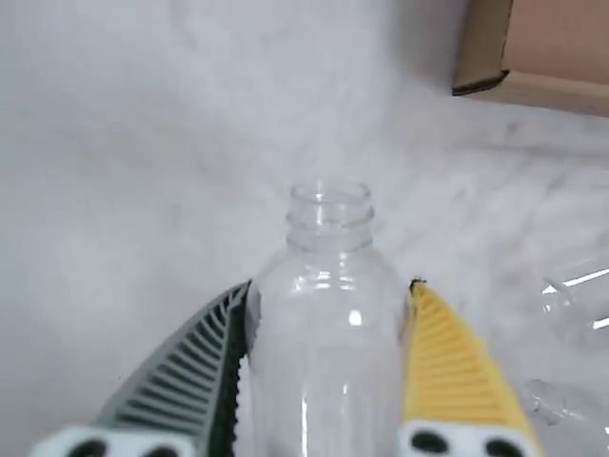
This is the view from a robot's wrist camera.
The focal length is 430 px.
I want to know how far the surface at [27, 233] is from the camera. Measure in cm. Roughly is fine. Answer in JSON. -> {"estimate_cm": 21}
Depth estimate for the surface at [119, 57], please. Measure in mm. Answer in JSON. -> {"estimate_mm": 187}
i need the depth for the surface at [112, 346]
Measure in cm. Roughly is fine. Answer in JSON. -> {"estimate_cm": 22}
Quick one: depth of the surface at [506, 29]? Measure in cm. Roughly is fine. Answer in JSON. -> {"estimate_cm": 13}
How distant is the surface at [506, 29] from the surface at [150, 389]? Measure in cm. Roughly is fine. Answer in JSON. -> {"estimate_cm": 14}
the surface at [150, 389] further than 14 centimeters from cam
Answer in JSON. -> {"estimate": false}
